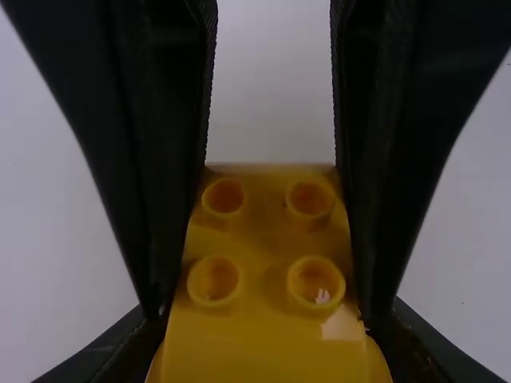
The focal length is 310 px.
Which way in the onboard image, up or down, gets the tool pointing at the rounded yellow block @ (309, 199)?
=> Up.
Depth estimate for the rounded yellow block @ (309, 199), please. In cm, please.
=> 7.0 cm.
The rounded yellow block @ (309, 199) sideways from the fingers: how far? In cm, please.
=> 1.0 cm to the right.
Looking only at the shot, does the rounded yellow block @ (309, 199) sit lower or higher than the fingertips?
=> Higher.
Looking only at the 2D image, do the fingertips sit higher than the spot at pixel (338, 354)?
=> Yes.
